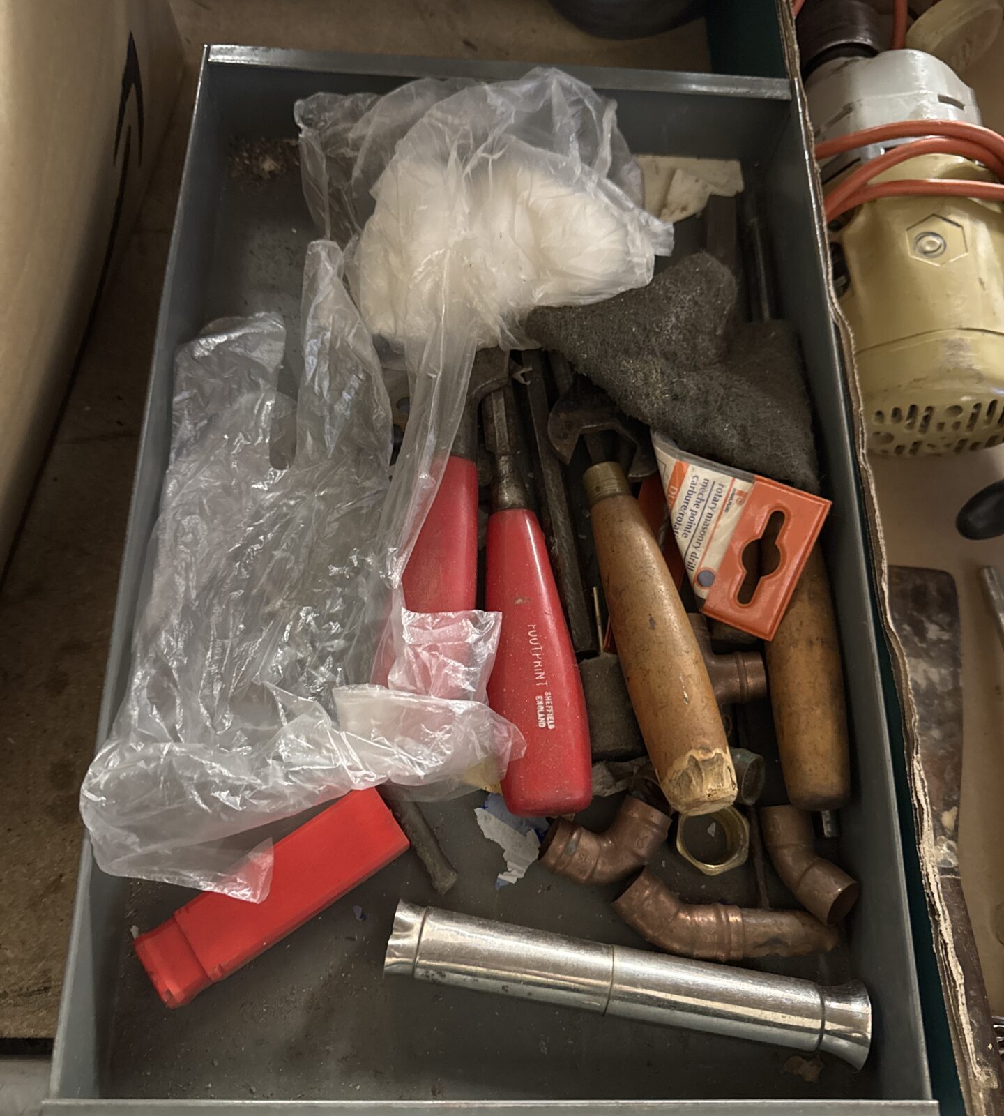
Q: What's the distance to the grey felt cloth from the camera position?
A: 50.2 cm
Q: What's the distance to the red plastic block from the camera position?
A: 44.5 cm
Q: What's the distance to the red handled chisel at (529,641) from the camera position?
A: 46.8 cm
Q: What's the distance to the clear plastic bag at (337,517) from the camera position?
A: 49.8 cm
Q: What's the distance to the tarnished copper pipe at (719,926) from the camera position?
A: 45.5 cm
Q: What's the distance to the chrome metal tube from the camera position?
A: 43.7 cm
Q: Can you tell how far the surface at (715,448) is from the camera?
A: 49.2 cm
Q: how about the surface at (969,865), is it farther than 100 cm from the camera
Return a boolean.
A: false
